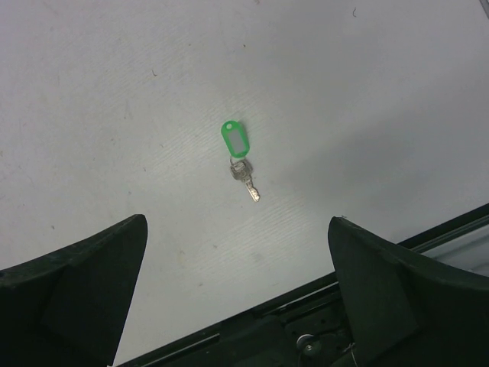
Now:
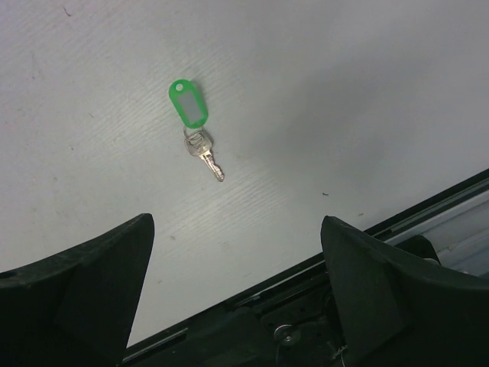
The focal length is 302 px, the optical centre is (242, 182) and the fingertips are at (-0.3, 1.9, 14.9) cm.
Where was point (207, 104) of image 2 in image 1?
[249, 140]
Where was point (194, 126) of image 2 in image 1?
[238, 156]
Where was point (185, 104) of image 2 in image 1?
[232, 139]
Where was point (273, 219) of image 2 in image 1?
[299, 235]
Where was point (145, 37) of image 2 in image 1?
[206, 90]
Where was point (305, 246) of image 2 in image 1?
[327, 262]
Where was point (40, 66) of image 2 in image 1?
[131, 110]
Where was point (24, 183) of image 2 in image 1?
[107, 195]
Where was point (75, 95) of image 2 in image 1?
[152, 130]
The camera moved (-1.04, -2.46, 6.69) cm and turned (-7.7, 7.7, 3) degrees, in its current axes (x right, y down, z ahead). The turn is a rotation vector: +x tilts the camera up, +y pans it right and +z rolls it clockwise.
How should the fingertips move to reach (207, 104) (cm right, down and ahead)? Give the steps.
In image 1: (249, 140)
Lens distortion: small
Without the rotation = (249, 140) rotated by (7.7, -7.7, -3) degrees = (204, 98)
Disparity in y = 98 - 104 = -6 px, too small to triangulate
Estimated depth ~ 27.1 cm
Right of the camera = (x - centre x) * depth / focal length = (207 - 242) * 27.1 / 302 = -3.1 cm
Down from the camera = (y - centre y) * depth / focal length = (104 - 182) * 27.1 / 302 = -7.0 cm
Offset = (right, down, depth) - fingertips = (-3.1, -7.0, 27.1) - (-0.3, 1.9, 14.9) = (-2.8, -8.9, 12.2) cm
Between the fingers? no
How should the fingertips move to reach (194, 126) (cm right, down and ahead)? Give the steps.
In image 1: (238, 156)
Lens distortion: small
Without the rotation = (238, 156) rotated by (7.7, -7.7, -3) degrees = (194, 115)
Disparity in y = 115 - 126 = -11 px
Pixels from centre = 115 - 182 = -67 px
Depth = (focal length * move down - pixels from centre * move ahead) / disparity = (302 * (-2.46) - (-67) * 6.69) / (-11) = (-742.92 - (-448.23)) / (-11) = -294.69 / (-11) = 26.8 cm
Right of the camera = (x - centre x) * depth / focal length = (194 - 242) * 26.8 / 302 = -4.3 cm
Down from the camera = (y - centre y) * depth / focal length = (126 - 182) * 26.8 / 302 = -5.0 cm
Offset = (right, down, depth) - fingertips = (-4.3, -5.0, 26.8) - (-0.3, 1.9, 14.9) = (-4.0, -6.9, 11.9) cm
Between the fingers? no
